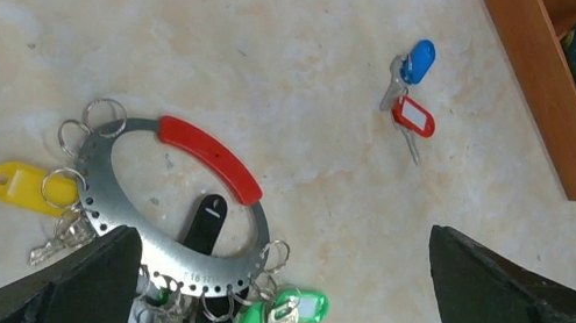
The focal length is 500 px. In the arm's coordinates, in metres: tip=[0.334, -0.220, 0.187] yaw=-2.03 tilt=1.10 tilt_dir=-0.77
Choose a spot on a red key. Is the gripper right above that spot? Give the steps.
Red key: at (411, 115)
Where the gripper would land: (133, 232)
Offset right in the image ≈ 0.222 m
Offset up in the image ≈ 0.097 m
Image right, in the arm's axes = (cos(yaw), sin(yaw)) = (cos(-2.03), sin(-2.03)) = (-0.443, -0.896)
Image up, in the arm's axes = (-sin(yaw), cos(yaw)) = (0.896, -0.443)
Move = offset right × image right + offset up × image up = 0.222 × (-0.443, -0.896) + 0.097 × (0.896, -0.443) = (-0.011, -0.242) m
Target = tip + move = (0.334, -0.220) + (-0.011, -0.242) = (0.323, -0.462) m
Length of the move = √((-0.011)² + (-0.242)²) = 0.242 m
Lined up (within 0.02 m)? 0.242 ≥ 0.02, so no
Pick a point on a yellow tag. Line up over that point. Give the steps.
Yellow tag: at (13, 182)
Where the gripper would land: (133, 232)
Offset right in the image ≈ -0.065 m
Offset up in the image ≈ 0.025 m
Image right, in the arm's axes = (cos(yaw), sin(yaw)) = (cos(-2.03), sin(-2.03)) = (-0.443, -0.896)
Image up, in the arm's axes = (-sin(yaw), cos(yaw)) = (0.896, -0.443)
Move = offset right × image right + offset up × image up = -0.065 × (-0.443, -0.896) + 0.025 × (0.896, -0.443) = (0.051, 0.047) m
Target = tip + move = (0.334, -0.220) + (0.051, 0.047) = (0.385, -0.173) m
Length of the move = √(0.051² + 0.047²) = 0.069 m
Lined up already (within 0.02 m)? 0.069 ≥ 0.02, so no
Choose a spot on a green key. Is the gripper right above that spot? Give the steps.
Green key: at (314, 303)
Where the gripper would land: (133, 232)
Offset right in the image ≈ 0.126 m
Offset up in the image ≈ -0.048 m
Image right, in the arm's axes = (cos(yaw), sin(yaw)) = (cos(-2.03), sin(-2.03)) = (-0.443, -0.896)
Image up, in the arm's axes = (-sin(yaw), cos(yaw)) = (0.896, -0.443)
Move = offset right × image right + offset up × image up = 0.126 × (-0.443, -0.896) + (-0.048) × (0.896, -0.443) = (-0.099, -0.092) m
Target = tip + move = (0.334, -0.220) + (-0.099, -0.092) = (0.235, -0.312) m
Length of the move = √((-0.099)² + (-0.092)²) = 0.135 m
Lined up (within 0.02 m)? 0.135 ≥ 0.02, so no
